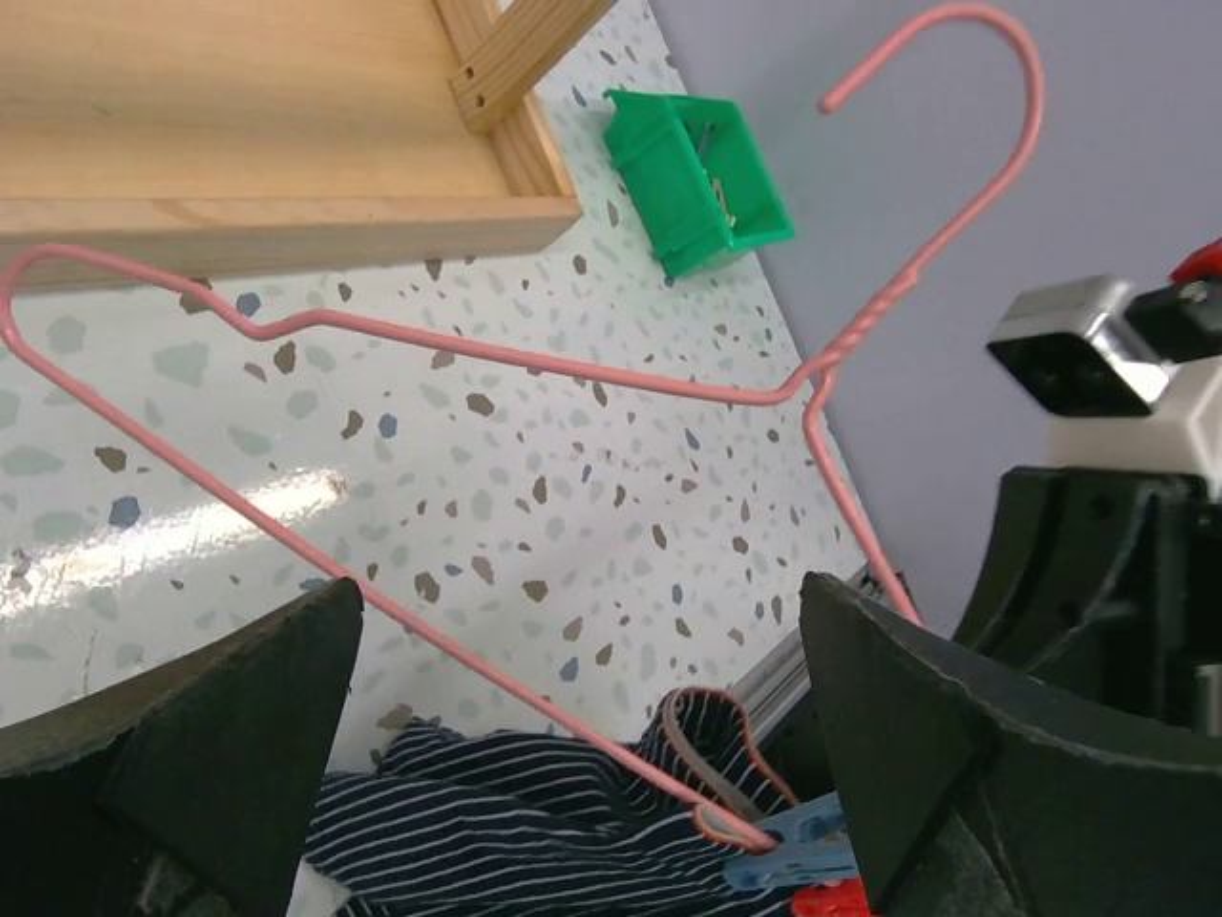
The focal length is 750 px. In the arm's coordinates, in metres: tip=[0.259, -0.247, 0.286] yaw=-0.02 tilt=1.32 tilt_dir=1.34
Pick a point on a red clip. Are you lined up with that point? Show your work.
Red clip: pixel (1194, 272)
Spot straight below the gripper: (213, 697)
Gap right in the image ≈ 0.139 m
Gap up in the image ≈ 0.092 m
Image right, in the arm's axes = (cos(yaw), sin(yaw)) = (cos(-0.02), sin(-0.02)) = (1.000, -0.020)
Image up, in the arm's axes = (-sin(yaw), cos(yaw)) = (0.020, 1.000)
Move = gap right × image right + gap up × image up = 0.139 × (1.000, -0.020) + 0.092 × (0.020, 1.000) = (0.141, 0.089) m
Goal = tip + move = (0.259, -0.247) + (0.141, 0.089) = (0.400, -0.158) m
Distance to move = √(0.141² + 0.089²) = 0.167 m
Lined up (within 0.02 m)? 0.167 ≥ 0.02, so no
